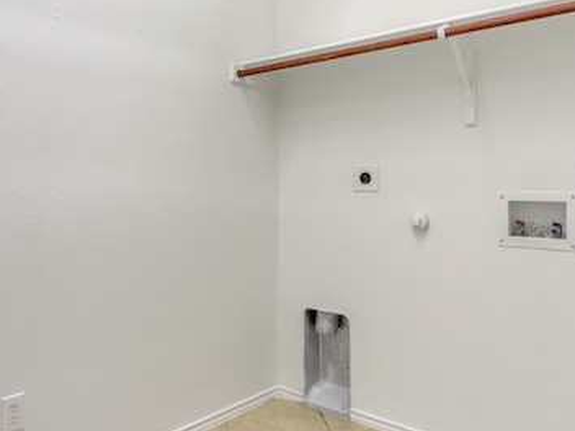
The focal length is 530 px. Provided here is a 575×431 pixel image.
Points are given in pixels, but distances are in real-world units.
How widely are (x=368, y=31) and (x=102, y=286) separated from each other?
1413mm

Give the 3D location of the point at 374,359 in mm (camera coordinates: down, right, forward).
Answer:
(559, 326, 2184)

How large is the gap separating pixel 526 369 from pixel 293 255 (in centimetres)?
95

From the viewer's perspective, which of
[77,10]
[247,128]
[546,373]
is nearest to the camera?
[77,10]

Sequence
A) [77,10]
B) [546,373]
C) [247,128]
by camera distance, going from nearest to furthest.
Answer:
[77,10]
[546,373]
[247,128]

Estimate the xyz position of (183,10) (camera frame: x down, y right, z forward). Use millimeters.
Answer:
(-774, -392, 1915)

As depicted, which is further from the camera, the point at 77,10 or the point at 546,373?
the point at 546,373

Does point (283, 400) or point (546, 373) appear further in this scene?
point (283, 400)

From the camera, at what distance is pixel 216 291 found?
6.96 ft

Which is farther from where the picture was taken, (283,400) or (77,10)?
(283,400)

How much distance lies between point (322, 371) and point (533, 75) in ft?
4.73

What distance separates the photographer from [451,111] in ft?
6.45

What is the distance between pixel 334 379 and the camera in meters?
2.41

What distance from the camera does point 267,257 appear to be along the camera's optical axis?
2.37m

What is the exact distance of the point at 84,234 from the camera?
1605 mm

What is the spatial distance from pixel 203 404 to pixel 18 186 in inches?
44.8

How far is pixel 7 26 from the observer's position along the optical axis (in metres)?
1.37

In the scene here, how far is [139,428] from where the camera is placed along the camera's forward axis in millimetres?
1829

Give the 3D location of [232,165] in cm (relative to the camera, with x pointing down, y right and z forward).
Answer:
(-21, -23, 216)

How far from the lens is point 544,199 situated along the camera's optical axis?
1.80 meters

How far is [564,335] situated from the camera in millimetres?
1805

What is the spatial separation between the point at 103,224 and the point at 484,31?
143 centimetres

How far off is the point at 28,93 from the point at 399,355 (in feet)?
5.30
